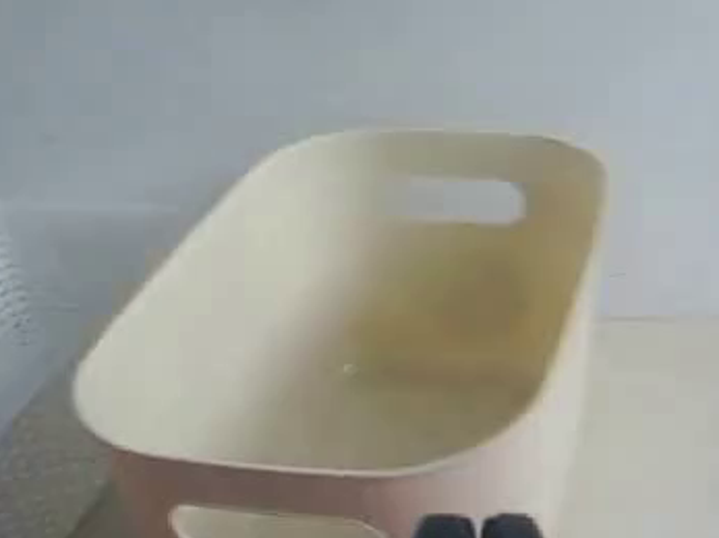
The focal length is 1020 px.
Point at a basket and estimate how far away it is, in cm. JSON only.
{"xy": [349, 363], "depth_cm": 59.0}
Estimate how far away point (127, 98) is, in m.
0.570
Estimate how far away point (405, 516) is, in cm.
33.1
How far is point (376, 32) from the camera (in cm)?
52.5
